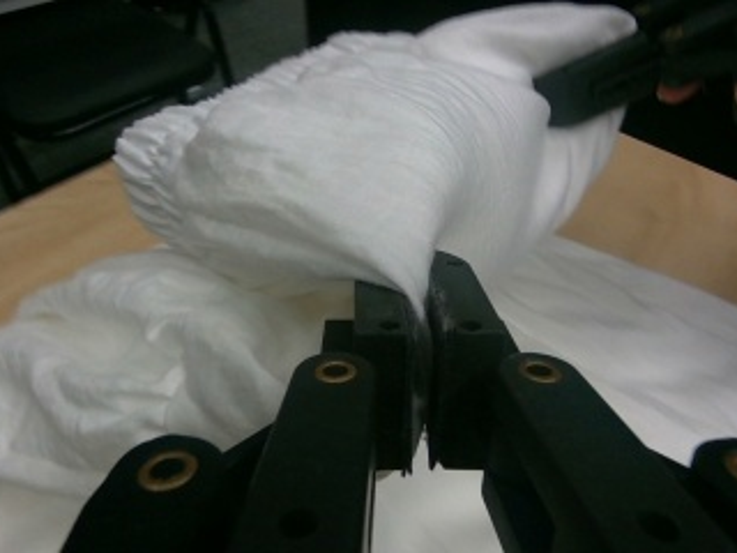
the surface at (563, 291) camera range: 32.4 cm.
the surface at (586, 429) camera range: 6.1 cm.
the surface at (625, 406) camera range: 26.9 cm.
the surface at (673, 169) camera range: 41.9 cm.
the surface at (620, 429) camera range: 6.1 cm.
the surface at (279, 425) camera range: 6.2 cm.
